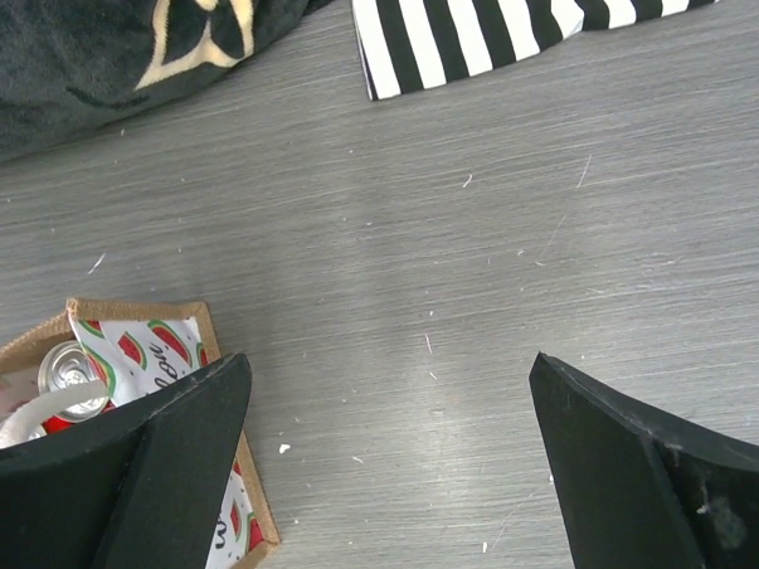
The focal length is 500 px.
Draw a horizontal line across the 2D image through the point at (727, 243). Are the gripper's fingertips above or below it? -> below
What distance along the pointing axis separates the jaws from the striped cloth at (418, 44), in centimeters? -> about 34 cm
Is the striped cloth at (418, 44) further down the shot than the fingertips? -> no
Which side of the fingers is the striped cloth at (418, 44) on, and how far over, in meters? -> right 0.02 m
